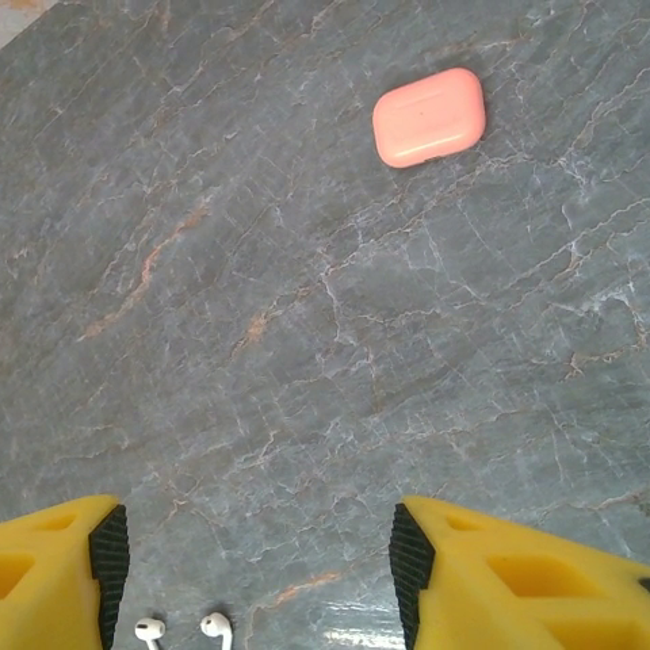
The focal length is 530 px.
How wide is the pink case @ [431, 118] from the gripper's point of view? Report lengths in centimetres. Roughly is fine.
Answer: 6 cm
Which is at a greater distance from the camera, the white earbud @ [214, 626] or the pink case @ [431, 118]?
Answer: The white earbud
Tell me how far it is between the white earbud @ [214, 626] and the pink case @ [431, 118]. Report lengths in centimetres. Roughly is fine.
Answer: 36 cm
